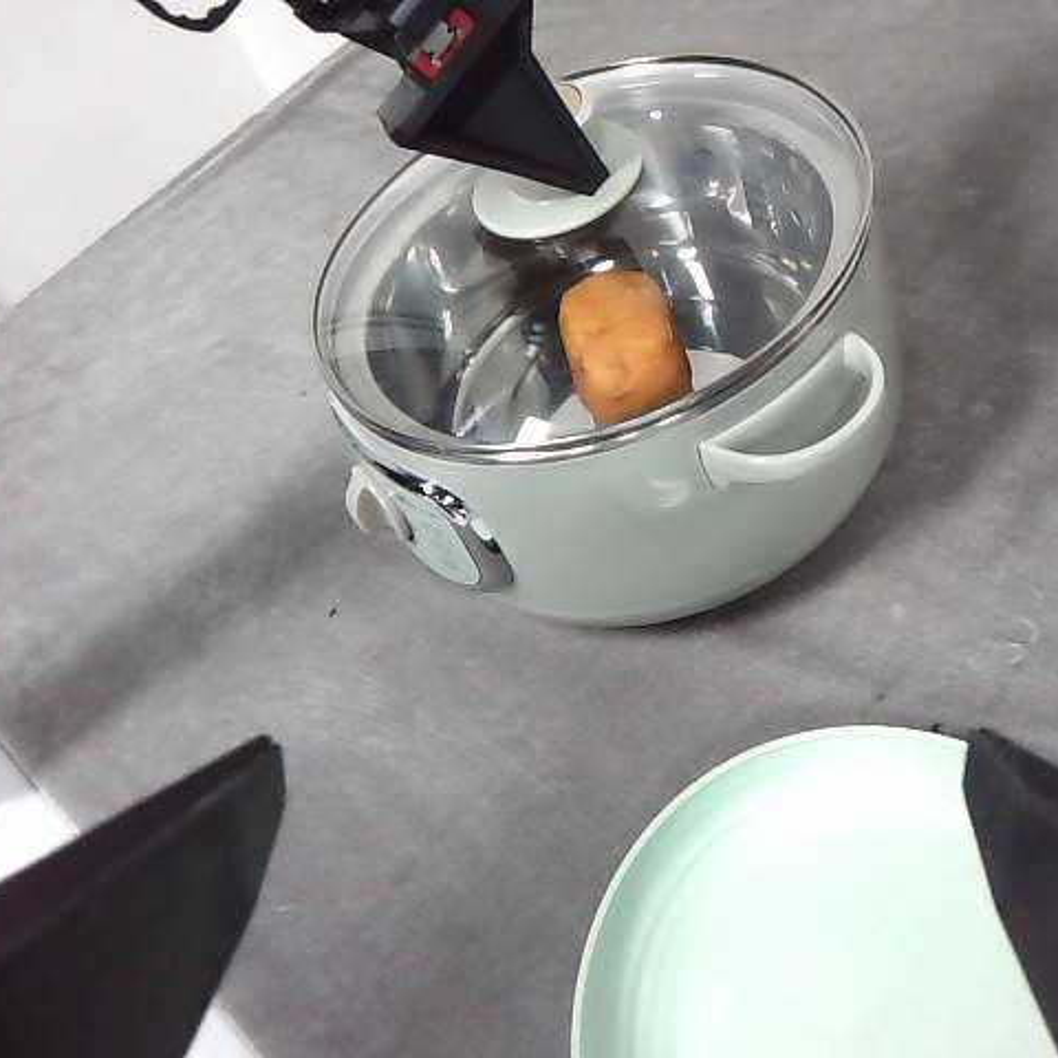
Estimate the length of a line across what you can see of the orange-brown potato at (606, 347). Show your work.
Actual size ≈ 4.9 cm
Endpoints: (569, 360), (673, 326)
Apparent size = sqrt((673 - 569)^2 + (360 - 326)^2) = 109 px
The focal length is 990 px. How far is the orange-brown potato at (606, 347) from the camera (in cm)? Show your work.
Depth = focal length * actual size / apparent size = 990 * 4.9 / 109 = 44.5 cm
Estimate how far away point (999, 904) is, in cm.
10.8
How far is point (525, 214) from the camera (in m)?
0.382
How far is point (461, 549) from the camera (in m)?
0.399
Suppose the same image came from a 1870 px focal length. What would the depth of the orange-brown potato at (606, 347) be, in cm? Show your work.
Depth = focal length * actual size / apparent size = 1870 * 4.9 / 109 = 84.1 cm
